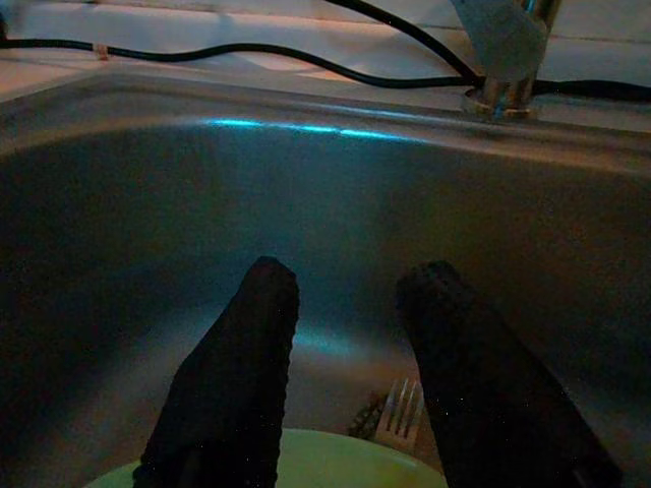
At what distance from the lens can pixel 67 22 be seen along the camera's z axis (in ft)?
1.10

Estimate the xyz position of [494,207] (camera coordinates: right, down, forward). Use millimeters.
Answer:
(94, -17, 223)

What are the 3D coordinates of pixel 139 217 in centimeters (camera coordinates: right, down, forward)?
(-10.9, -1.3, 24.3)

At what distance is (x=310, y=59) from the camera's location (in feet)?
0.97

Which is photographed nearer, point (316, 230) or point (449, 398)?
point (449, 398)

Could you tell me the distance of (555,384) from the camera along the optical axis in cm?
6.3

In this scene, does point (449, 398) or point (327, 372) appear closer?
point (449, 398)

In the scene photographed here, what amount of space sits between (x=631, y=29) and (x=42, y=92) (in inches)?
14.22

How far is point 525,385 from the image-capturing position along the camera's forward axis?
6.2 centimetres

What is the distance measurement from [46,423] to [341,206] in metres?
0.20

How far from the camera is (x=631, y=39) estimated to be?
0.869 feet

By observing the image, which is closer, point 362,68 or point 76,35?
point 362,68

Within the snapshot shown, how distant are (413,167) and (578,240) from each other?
9.6 cm

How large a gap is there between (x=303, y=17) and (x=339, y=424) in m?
0.27

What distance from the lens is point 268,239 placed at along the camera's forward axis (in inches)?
10.39

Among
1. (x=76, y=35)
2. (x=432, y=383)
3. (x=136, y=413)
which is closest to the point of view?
(x=432, y=383)

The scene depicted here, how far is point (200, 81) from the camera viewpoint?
260 millimetres

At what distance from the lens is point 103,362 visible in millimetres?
253

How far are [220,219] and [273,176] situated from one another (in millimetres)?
45

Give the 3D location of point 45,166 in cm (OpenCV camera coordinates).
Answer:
(-13.7, -3.6, 20.2)

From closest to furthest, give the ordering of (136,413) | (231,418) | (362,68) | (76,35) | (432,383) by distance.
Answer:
(231,418)
(432,383)
(136,413)
(362,68)
(76,35)

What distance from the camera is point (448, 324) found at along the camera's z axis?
0.08m

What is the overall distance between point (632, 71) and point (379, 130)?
0.617 ft
